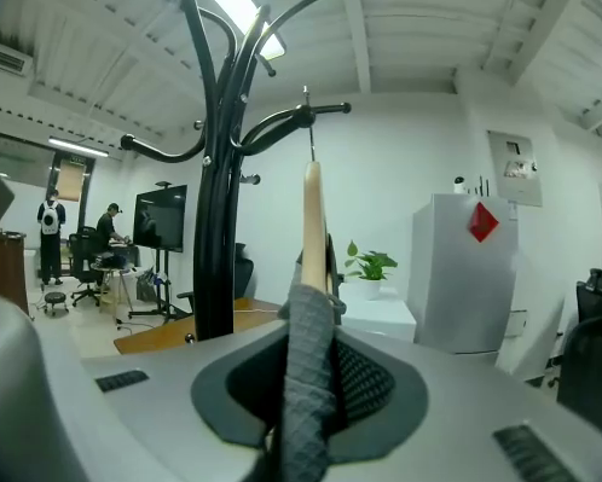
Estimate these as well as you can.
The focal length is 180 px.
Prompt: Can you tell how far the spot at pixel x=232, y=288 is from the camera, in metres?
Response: Around 0.22 m.

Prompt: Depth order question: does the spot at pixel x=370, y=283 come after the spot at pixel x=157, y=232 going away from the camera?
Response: no

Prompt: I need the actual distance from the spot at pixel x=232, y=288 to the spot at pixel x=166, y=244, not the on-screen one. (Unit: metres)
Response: Roughly 2.14 m in a straight line.

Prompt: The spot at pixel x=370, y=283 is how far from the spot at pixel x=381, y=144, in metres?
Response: 1.25 m or so.

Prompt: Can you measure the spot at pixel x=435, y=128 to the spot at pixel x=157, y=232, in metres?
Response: My estimate is 3.06 m.

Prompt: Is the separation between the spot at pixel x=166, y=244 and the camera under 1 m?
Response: no

